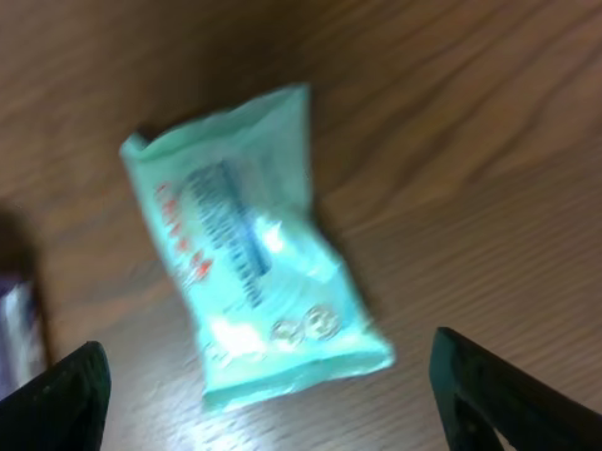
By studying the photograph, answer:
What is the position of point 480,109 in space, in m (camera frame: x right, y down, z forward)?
(0.085, -0.055, 0.203)

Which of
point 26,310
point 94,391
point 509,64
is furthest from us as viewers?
point 509,64

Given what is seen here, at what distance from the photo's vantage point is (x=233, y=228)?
0.174 metres

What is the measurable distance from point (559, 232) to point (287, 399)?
155 millimetres

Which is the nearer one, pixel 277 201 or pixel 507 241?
pixel 277 201

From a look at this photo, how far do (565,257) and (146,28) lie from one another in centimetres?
22.9

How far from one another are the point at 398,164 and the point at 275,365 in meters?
0.110

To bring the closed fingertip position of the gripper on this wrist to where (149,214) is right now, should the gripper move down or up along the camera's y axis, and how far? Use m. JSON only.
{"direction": "up", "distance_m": 0.039}

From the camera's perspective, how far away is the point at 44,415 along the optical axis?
6.4 centimetres

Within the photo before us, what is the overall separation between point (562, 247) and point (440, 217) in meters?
0.062

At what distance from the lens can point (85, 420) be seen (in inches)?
3.13

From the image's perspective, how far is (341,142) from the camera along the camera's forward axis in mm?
195

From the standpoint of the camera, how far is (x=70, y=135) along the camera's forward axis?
179 millimetres

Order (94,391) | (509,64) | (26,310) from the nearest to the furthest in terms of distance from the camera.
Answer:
(94,391), (26,310), (509,64)

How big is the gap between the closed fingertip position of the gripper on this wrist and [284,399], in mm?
114

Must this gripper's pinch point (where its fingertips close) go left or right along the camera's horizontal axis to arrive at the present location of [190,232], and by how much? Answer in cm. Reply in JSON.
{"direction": "left", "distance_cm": 3.8}

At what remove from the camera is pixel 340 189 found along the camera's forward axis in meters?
0.196

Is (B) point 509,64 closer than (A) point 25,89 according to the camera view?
No

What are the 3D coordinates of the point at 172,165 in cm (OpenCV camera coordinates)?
(-5.6, -2.6, 17.2)

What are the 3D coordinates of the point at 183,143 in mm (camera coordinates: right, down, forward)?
(-52, -36, 176)

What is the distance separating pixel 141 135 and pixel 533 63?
19.0 cm

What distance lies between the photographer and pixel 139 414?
189 mm

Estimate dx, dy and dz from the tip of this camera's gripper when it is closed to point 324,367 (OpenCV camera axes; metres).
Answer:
(0.020, 0.030, 0.093)

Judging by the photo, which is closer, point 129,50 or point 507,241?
point 129,50

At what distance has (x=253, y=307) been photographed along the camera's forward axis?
0.177 metres

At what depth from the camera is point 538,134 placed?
8.14 inches
